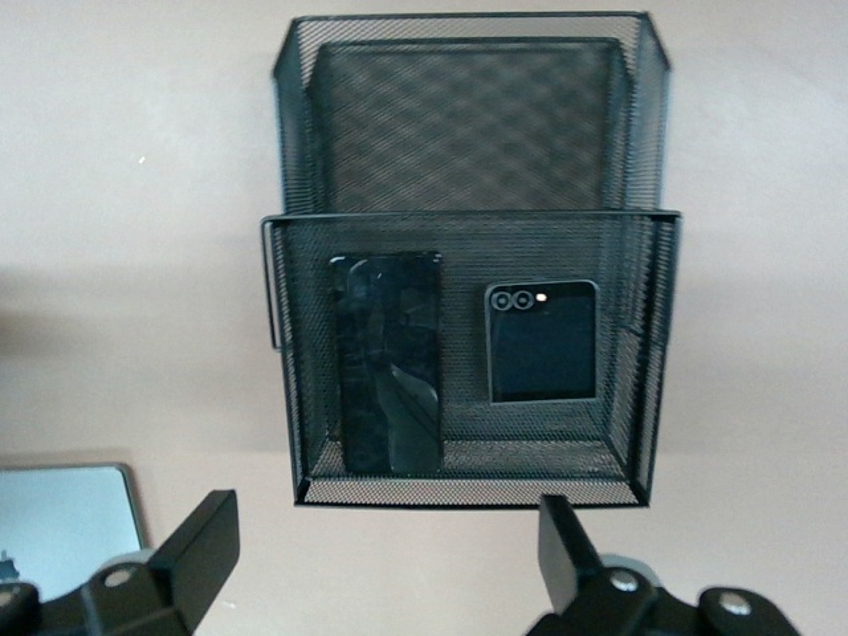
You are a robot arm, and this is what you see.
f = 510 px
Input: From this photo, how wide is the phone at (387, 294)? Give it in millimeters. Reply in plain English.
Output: Measured across, the phone at (387, 294) comes to 66 mm.
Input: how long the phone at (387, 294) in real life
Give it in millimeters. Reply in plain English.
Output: The longest side of the phone at (387, 294) is approximately 155 mm.
